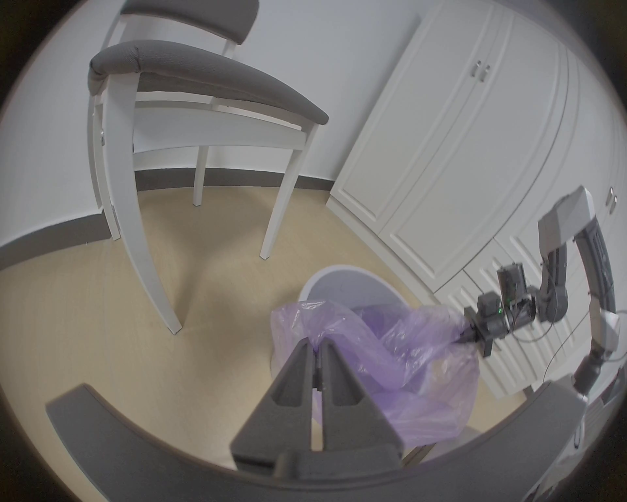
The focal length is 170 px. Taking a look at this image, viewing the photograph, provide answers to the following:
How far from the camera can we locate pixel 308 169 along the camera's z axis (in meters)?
1.044

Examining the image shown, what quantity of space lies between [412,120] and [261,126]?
30.77 inches

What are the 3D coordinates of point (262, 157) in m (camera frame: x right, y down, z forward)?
(-0.261, -0.489, 0.792)

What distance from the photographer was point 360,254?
0.814m

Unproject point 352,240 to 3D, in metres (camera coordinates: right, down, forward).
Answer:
(0.215, -0.063, 0.892)

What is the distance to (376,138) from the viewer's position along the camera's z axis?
2.389 ft

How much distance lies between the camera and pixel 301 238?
28.07 inches

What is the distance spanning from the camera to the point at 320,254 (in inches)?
27.05

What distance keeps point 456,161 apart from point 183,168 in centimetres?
114.4

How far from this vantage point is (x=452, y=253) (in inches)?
23.64

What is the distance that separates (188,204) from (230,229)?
0.227 metres

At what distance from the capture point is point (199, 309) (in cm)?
34.3

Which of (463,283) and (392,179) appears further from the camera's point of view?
(392,179)

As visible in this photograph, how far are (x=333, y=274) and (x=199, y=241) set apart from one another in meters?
0.451

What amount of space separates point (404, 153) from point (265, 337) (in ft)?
2.937

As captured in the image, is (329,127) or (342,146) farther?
(342,146)

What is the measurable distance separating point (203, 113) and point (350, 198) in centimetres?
87.8

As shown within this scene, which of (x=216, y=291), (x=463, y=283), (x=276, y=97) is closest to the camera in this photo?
(x=276, y=97)

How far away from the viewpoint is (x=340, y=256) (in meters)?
0.737

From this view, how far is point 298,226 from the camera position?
765 mm

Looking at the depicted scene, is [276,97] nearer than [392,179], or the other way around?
[276,97]

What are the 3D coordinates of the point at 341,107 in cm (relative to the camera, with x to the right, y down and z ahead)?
(16.8, -85.1, 80.6)

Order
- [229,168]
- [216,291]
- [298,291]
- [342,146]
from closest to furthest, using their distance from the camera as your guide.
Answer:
[216,291] → [298,291] → [229,168] → [342,146]
